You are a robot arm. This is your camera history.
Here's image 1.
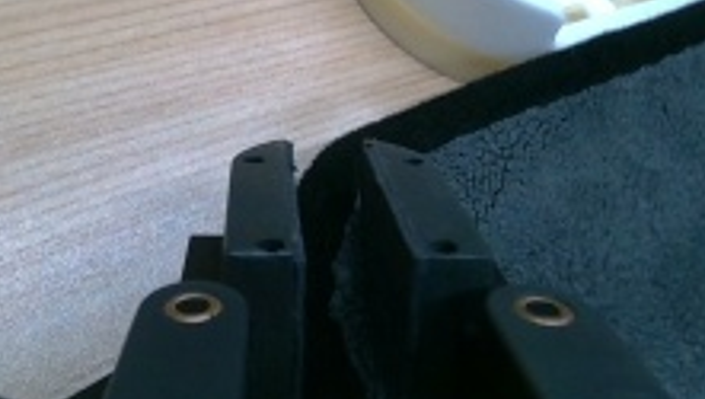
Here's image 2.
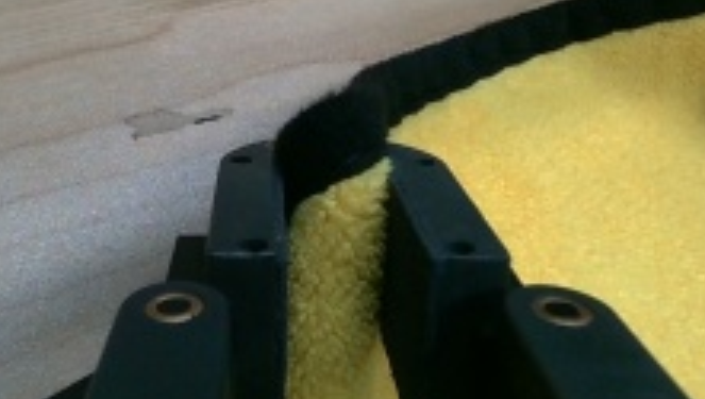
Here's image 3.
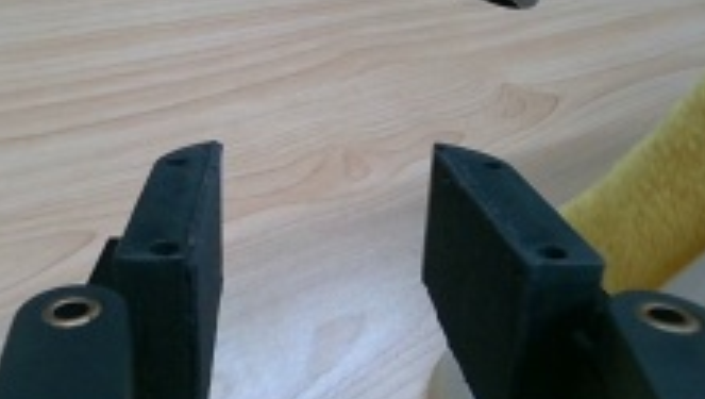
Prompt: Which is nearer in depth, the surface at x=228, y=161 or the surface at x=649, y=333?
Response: The surface at x=649, y=333

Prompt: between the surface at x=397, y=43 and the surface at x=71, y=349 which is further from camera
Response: The surface at x=397, y=43

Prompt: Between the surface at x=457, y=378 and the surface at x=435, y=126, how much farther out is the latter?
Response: 10.3 centimeters

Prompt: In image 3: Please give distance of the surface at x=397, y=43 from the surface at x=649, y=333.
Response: 28.7 centimeters

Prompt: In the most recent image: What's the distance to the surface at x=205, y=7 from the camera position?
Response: 31.9 centimeters

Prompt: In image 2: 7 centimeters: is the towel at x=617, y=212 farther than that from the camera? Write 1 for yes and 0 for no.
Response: 1

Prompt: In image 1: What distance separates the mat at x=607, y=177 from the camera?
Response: 13.9 centimeters

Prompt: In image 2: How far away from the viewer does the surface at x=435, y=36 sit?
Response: 15.8 centimeters

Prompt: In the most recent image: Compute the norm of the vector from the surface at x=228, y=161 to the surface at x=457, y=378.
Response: 11.4 centimeters

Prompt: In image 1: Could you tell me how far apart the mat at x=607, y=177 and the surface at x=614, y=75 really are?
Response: 3.6 centimeters

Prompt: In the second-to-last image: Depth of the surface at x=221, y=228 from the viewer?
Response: 7.7 centimeters

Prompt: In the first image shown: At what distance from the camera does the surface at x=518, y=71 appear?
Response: 14.2 centimeters

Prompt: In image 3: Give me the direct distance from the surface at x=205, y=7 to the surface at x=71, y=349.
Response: 28.3 centimeters

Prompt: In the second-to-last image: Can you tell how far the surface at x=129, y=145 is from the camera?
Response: 11.1 centimeters

